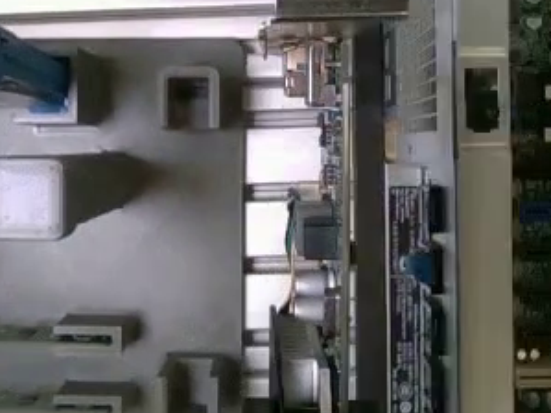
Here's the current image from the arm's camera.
<question>Estimate the distance between the camera and point (518, 214). Tell me briefly.</question>
<answer>Looks like 14.7 in.</answer>
<question>how far between point (52, 378) and point (201, 235)
Tell me briefly.</question>
<answer>Somewhere around 4.3 in.</answer>
<question>Out of point (435, 277) and point (52, 378), which is closer in? Tell me briefly.</question>
<answer>Closer: point (435, 277)</answer>
<question>Could you tell me how far apart point (518, 214) and point (43, 380) really are? Tell me briefly.</question>
<answer>It comes to 10.2 in.</answer>
